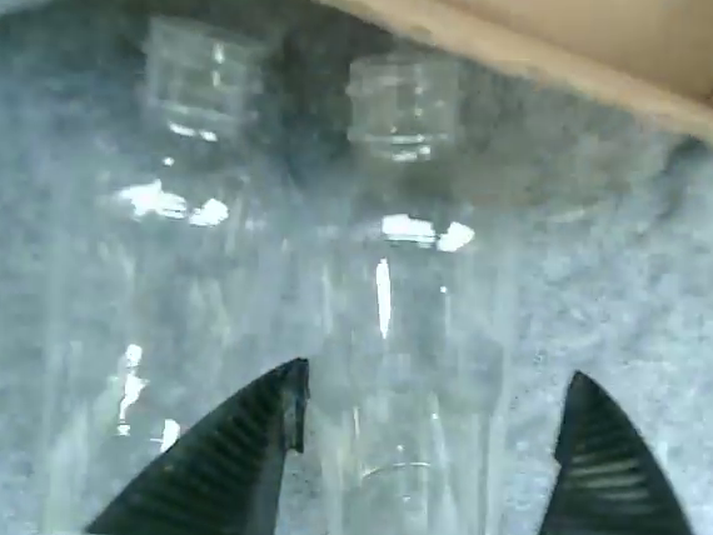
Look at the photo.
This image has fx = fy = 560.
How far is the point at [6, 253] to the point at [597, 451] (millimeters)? 127
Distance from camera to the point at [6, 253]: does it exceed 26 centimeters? No.
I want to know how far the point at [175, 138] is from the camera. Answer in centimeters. 11.6
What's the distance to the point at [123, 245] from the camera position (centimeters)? 12.7
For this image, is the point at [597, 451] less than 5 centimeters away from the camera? No.
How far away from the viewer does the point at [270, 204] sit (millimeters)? 122
